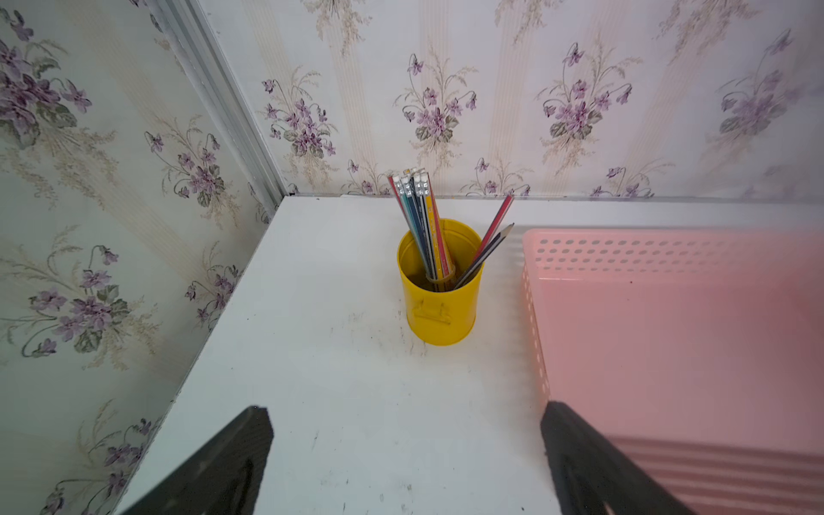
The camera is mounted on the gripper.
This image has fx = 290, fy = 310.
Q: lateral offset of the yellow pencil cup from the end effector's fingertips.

About 0.032 m to the right.

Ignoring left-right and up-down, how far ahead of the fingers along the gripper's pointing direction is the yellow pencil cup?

0.167 m along the approach axis.

